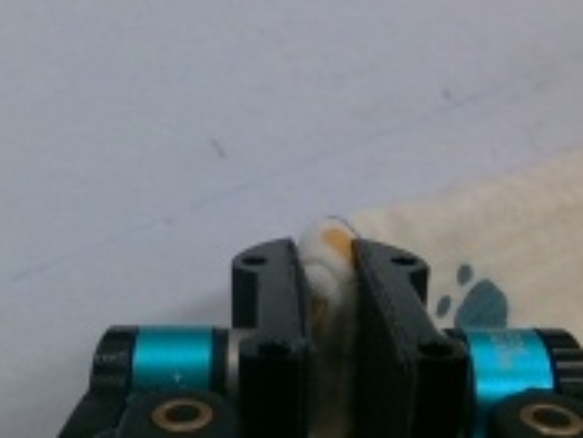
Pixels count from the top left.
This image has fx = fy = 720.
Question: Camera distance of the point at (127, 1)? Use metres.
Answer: 0.192 m.

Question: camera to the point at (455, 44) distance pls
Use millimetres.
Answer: 208 mm.

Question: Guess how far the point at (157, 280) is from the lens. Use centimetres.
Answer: 14.3 cm.

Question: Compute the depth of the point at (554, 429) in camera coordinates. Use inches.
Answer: 2.8 in.

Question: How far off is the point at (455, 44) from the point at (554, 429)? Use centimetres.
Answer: 15.6 cm.

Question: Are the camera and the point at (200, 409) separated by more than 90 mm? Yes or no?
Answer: No.

